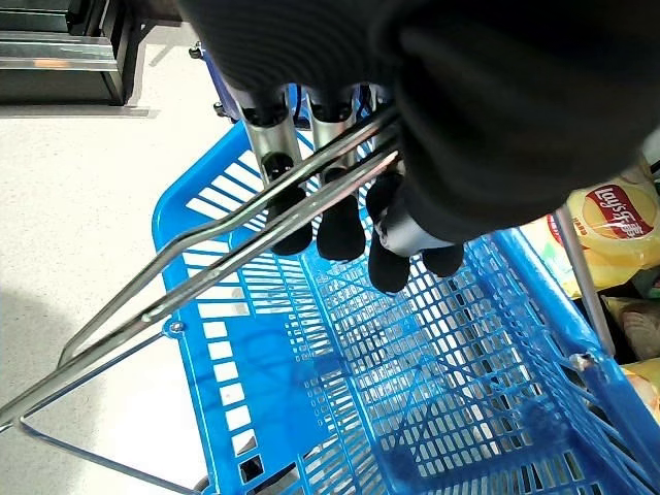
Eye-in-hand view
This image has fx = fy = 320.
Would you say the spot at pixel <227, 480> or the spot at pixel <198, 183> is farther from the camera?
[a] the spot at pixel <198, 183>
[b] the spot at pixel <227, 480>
a
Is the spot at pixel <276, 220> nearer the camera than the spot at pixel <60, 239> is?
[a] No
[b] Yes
b
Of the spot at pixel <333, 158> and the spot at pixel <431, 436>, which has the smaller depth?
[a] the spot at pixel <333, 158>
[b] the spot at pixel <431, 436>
a
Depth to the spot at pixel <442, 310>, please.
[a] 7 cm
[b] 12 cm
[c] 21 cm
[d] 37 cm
d
